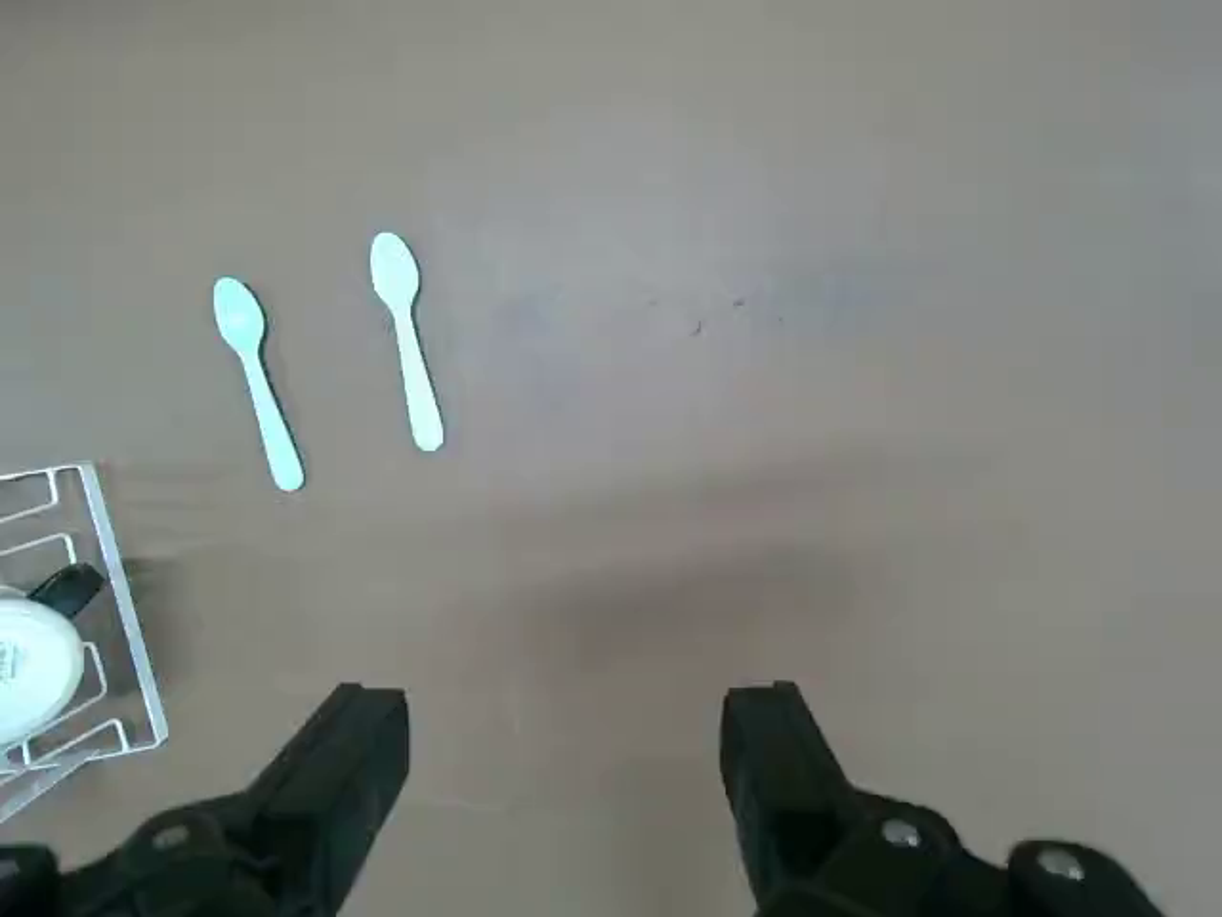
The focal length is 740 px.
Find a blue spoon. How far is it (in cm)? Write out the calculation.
Pixel: (405, 341)
Edges: (389, 234), (423, 449)
Span in the image = √((423 - 389)² + (449 - 234)²) = 218 px
Real span ≈ 15.7 cm
Depth = focal length · real span / span in the image = 740 · 15.7 / 218 = 53.3 cm
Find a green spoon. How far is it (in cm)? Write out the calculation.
Pixel: (258, 383)
Edges: (229, 277), (289, 490)
Span in the image = √((289 - 229)² + (490 - 277)²) = 221 px
Real span ≈ 16.1 cm
Depth = focal length · real span / span in the image = 740 · 16.1 / 221 = 53.9 cm
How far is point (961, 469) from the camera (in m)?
0.546
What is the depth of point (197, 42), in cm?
51.5
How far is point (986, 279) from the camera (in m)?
0.529
